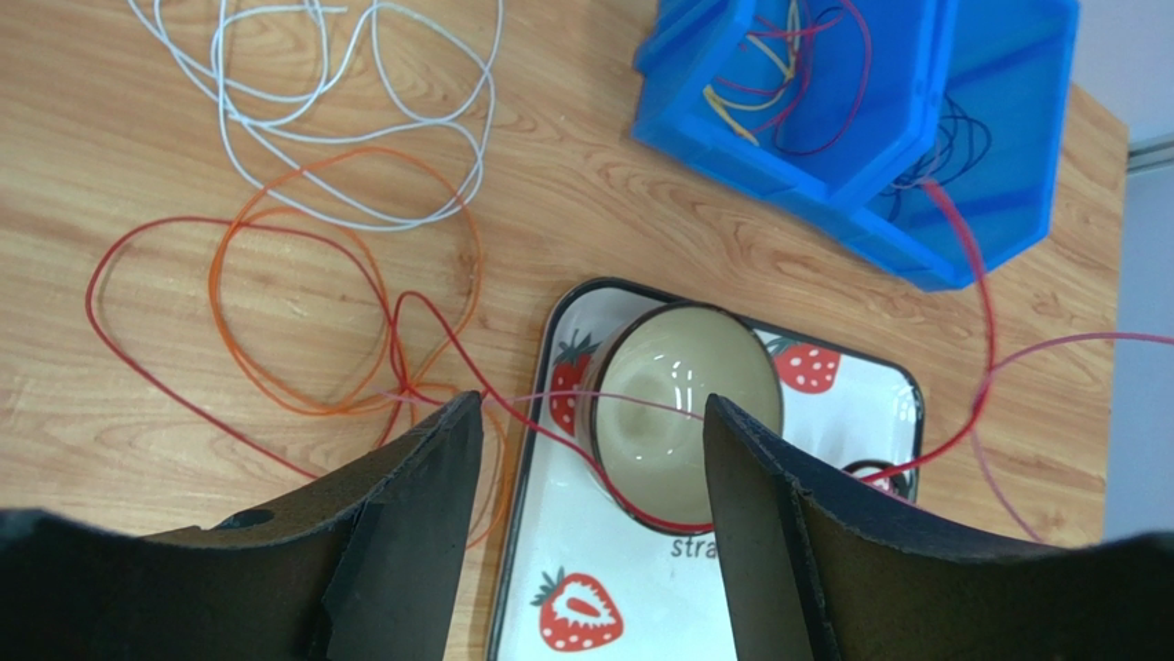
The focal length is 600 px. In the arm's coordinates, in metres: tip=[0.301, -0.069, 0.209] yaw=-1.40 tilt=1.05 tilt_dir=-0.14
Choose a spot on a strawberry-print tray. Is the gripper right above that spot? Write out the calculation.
Strawberry-print tray: pixel (609, 585)
Going straight down, the gripper lands at: (421, 396)
Error right in the picture: about 0.120 m
Error up in the picture: about -0.119 m
Picture right, in the arm's axes = (cos(yaw), sin(yaw)) = (cos(-1.40), sin(-1.40)) = (0.170, -0.985)
Picture up, in the arm's axes = (-sin(yaw), cos(yaw)) = (0.985, 0.170)
Move = error right * picture right + error up * picture up = 0.120 * (0.170, -0.985) + (-0.119) * (0.985, 0.170) = (-0.097, -0.138) m
Goal = tip + move = (0.301, -0.069) + (-0.097, -0.138) = (0.204, -0.207) m
Distance to move = sqrt((-0.097)^2 + (-0.138)^2) = 0.169 m
Lined up (within 0.02 m)? 0.169 >= 0.02, so no
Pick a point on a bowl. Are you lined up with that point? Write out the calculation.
Bowl: pixel (686, 354)
Going straight down, the gripper lands at: (421, 396)
Error right in the picture: about 0.150 m
Error up in the picture: about 0.027 m
Picture right, in the arm's axes = (cos(yaw), sin(yaw)) = (cos(-1.40), sin(-1.40)) = (0.170, -0.985)
Picture up, in the arm's axes = (-sin(yaw), cos(yaw)) = (0.985, 0.170)
Move = error right * picture right + error up * picture up = 0.150 * (0.170, -0.985) + 0.027 * (0.985, 0.170) = (0.052, -0.143) m
Goal = tip + move = (0.301, -0.069) + (0.052, -0.143) = (0.353, -0.212) m
Distance to move = sqrt(0.052^2 + (-0.143)^2) = 0.152 m
Lined up (within 0.02 m)? 0.152 >= 0.02, so no
